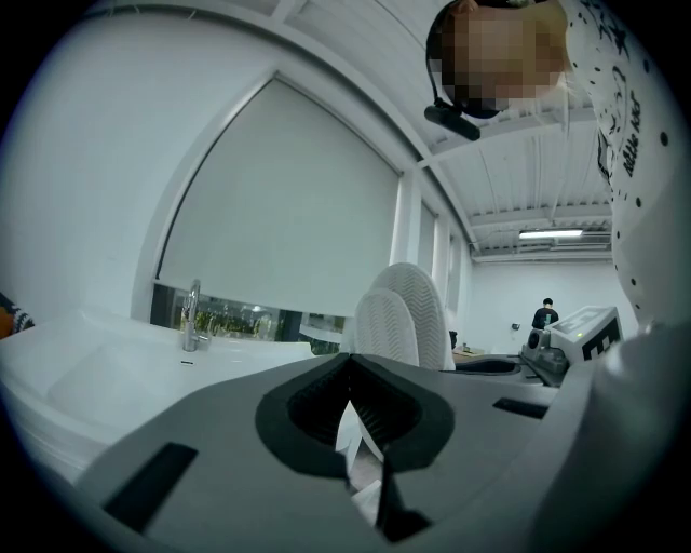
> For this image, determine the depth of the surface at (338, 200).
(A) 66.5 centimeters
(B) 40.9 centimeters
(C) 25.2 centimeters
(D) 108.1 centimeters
D
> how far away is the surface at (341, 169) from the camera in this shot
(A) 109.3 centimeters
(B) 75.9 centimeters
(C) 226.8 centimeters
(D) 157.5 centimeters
A
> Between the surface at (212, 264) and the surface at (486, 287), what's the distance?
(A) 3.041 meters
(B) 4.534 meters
B
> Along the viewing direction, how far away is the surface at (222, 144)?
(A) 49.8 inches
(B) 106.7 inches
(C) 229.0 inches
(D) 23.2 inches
D
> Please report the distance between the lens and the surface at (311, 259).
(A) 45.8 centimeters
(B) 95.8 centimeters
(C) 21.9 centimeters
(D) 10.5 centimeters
B
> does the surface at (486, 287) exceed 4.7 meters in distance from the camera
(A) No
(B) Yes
A
